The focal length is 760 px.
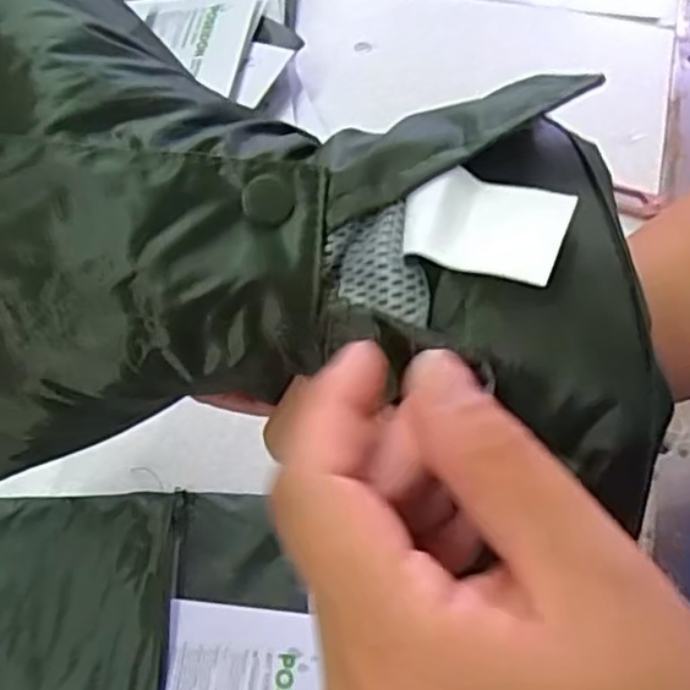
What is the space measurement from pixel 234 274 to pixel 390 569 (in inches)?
3.58

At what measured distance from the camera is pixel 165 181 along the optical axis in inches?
7.88

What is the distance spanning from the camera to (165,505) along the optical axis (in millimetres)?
398

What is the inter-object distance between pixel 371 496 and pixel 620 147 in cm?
52.3

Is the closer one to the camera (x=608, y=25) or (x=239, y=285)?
(x=239, y=285)

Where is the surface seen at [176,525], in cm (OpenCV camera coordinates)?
(-8.7, 9.3, 39.2)

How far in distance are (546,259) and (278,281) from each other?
6.8cm

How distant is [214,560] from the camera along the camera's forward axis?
1.264 feet

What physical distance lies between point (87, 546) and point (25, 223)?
0.24 meters

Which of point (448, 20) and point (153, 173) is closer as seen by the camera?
point (153, 173)

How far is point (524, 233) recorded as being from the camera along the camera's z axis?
19.8 centimetres

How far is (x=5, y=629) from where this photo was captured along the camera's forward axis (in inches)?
14.46

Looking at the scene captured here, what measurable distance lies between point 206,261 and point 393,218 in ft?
0.17

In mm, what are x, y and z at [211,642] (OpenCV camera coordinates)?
(-65, 143, 369)

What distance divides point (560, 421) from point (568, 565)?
0.06m

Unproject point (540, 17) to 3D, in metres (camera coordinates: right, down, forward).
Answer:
(0.171, -0.289, 0.679)

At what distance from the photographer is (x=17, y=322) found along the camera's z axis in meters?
0.20

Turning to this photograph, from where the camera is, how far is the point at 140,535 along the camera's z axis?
1.281ft

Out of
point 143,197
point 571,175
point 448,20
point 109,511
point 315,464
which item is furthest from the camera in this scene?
point 448,20

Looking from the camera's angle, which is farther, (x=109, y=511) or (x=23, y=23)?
(x=109, y=511)

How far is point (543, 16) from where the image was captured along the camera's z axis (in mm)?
679

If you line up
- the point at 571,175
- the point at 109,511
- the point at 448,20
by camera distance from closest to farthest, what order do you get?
the point at 571,175 < the point at 109,511 < the point at 448,20

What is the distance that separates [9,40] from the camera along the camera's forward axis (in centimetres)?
20.7
